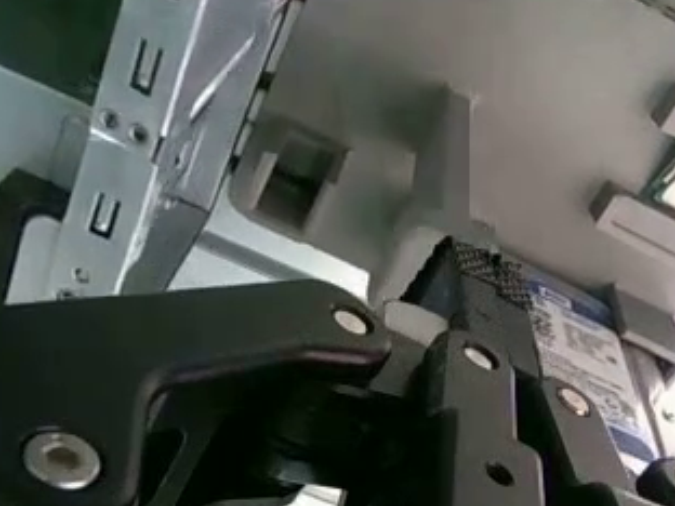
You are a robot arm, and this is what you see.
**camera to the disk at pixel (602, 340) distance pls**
About 34.2 cm

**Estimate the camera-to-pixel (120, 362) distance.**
About 8.7 cm

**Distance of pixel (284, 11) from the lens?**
About 34.6 cm

